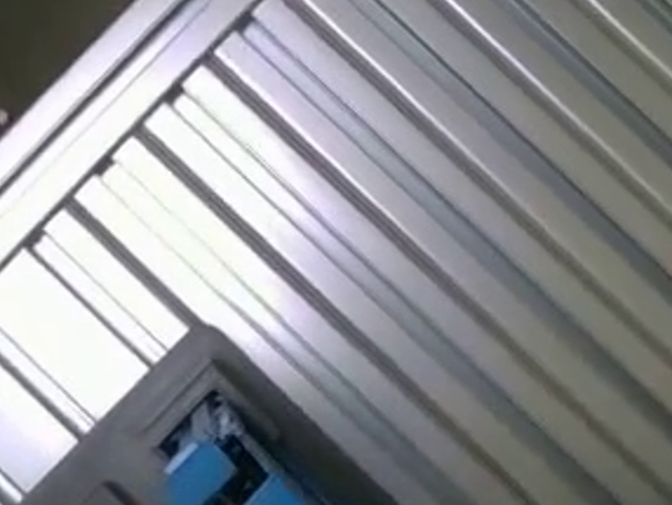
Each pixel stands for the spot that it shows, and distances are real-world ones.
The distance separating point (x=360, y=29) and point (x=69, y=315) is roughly 16.2 centimeters.
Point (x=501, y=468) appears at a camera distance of 37.0 centimeters.
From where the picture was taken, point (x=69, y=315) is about 35.3 centimeters away.
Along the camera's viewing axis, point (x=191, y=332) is 35.4 centimeters out.
